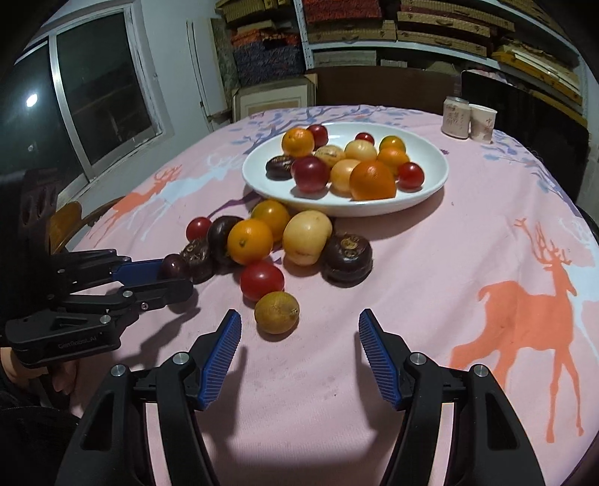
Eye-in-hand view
Which one is closer up, the white plate or the pink deer-printed cloth?
the pink deer-printed cloth

Would you mind estimating how wide the pale yellow round fruit at x=309, y=230 is (centimetres)?
3.1 cm

Camera distance of the pale yellow round fruit at x=309, y=230 (centimetres)?
16.3 cm

